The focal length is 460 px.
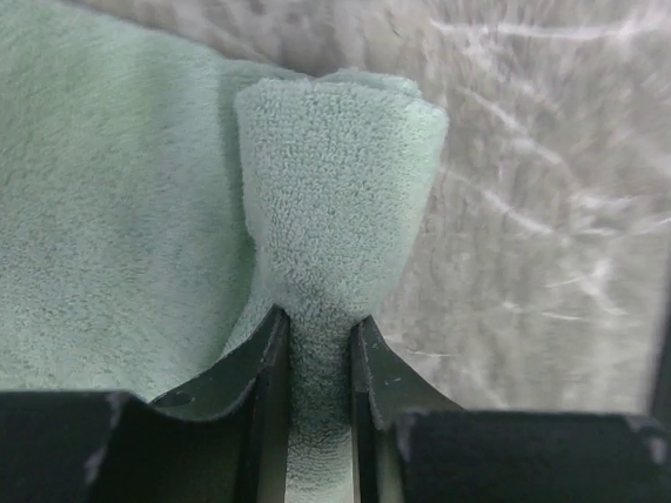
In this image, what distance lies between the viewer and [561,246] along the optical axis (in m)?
0.202

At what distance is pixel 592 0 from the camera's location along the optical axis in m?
0.182

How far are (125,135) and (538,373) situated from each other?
0.652 ft

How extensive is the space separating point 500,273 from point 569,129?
0.218 ft

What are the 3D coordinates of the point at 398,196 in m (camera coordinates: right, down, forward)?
(0.017, -0.015, 0.123)

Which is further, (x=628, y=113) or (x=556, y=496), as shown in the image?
(x=628, y=113)

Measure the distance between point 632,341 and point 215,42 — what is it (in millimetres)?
235

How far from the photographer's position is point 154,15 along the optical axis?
13.8 cm

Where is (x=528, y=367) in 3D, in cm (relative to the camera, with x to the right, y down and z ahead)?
(9.0, 5.4, 21.0)

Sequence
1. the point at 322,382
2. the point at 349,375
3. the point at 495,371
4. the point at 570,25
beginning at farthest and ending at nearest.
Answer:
the point at 495,371
the point at 570,25
the point at 322,382
the point at 349,375

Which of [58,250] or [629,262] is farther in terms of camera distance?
[629,262]

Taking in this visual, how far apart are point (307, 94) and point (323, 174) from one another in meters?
0.020

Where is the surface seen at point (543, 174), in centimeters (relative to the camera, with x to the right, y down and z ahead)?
(8.7, -3.2, 19.2)

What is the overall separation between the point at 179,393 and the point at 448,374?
144 millimetres

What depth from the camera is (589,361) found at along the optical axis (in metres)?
0.222

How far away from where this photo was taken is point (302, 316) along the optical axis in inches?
5.07

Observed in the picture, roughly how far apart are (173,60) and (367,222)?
79mm

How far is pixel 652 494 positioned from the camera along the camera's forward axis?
3.0 centimetres

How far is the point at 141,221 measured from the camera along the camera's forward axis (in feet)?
0.487

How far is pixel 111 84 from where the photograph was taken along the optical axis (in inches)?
5.44

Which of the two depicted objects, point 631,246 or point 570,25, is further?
point 631,246

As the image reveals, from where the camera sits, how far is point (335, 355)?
0.429 feet

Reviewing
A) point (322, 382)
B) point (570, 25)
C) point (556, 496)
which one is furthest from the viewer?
point (570, 25)
